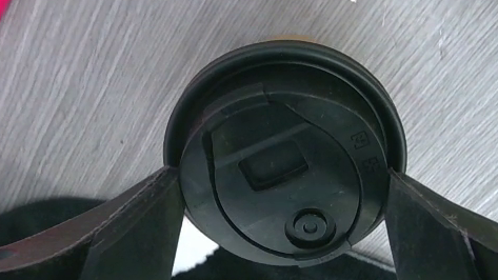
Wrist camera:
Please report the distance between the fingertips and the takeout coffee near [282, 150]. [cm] around 1.6 centimeters
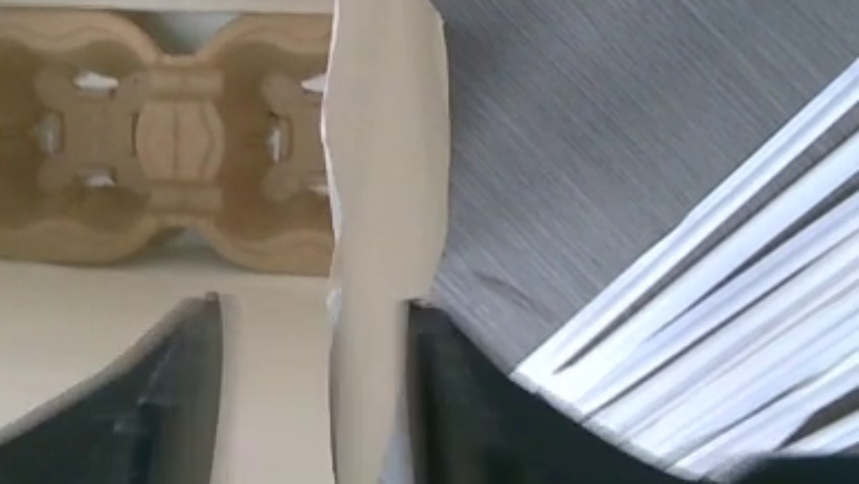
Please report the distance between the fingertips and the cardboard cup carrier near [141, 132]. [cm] around 23.6 centimeters
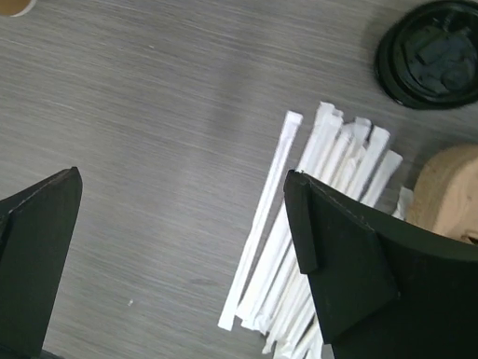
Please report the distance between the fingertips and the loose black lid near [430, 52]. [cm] around 27.9 centimeters
